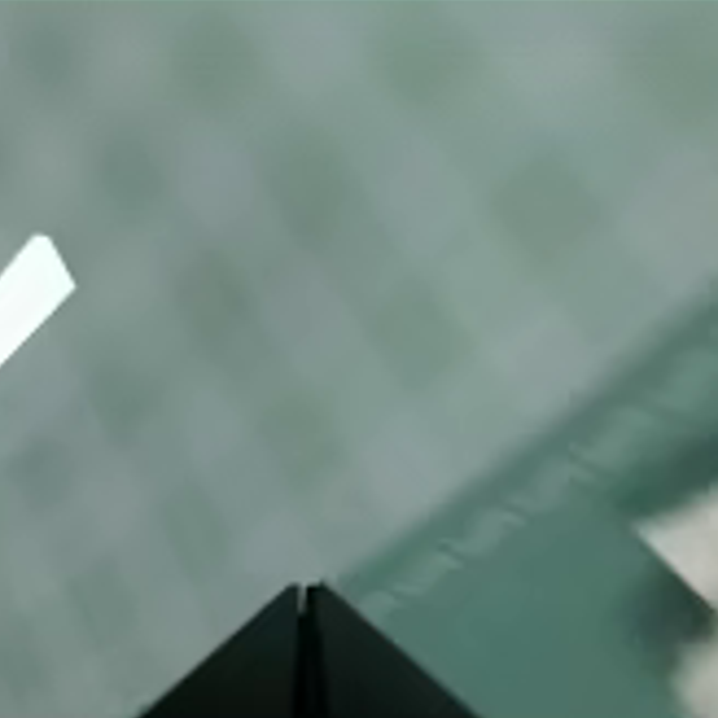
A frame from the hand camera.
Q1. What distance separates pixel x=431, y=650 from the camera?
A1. 43.8cm

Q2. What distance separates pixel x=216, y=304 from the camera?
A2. 48.4cm

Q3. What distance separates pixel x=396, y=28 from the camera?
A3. 45.0cm

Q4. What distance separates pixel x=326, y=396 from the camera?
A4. 46.1cm

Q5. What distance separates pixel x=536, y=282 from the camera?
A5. 41.9cm

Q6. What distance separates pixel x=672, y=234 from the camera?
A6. 39.6cm

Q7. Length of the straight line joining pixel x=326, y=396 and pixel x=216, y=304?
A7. 7.3cm

